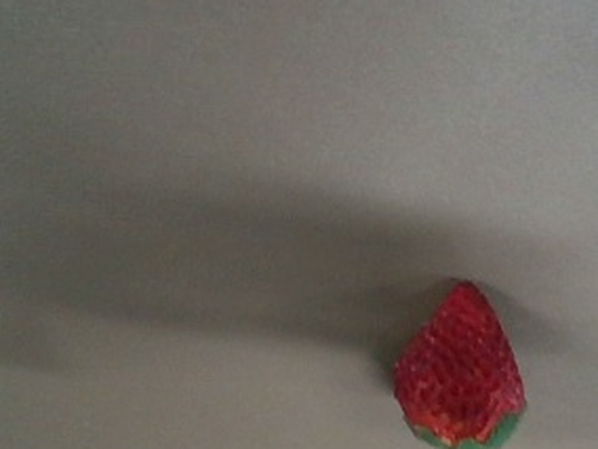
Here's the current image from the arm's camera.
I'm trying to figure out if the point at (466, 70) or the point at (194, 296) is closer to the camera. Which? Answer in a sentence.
Of the point at (466, 70) and the point at (194, 296), the shallower in depth is the point at (466, 70).
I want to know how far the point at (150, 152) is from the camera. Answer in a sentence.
The estimated depth of the point at (150, 152) from the camera is 191 millimeters.
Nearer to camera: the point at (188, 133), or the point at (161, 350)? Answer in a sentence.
In the comparison between the point at (188, 133) and the point at (161, 350), the closer to the camera is the point at (188, 133).
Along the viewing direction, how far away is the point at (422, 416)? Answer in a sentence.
Looking through the camera, the point at (422, 416) is about 189 millimeters away.
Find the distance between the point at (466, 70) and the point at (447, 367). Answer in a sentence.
The distance of the point at (466, 70) from the point at (447, 367) is about 67 millimeters.
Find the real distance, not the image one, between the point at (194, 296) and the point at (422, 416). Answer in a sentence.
The actual distance between the point at (194, 296) and the point at (422, 416) is close to 64 millimeters.
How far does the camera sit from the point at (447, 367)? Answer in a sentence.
Looking through the camera, the point at (447, 367) is about 186 millimeters away.
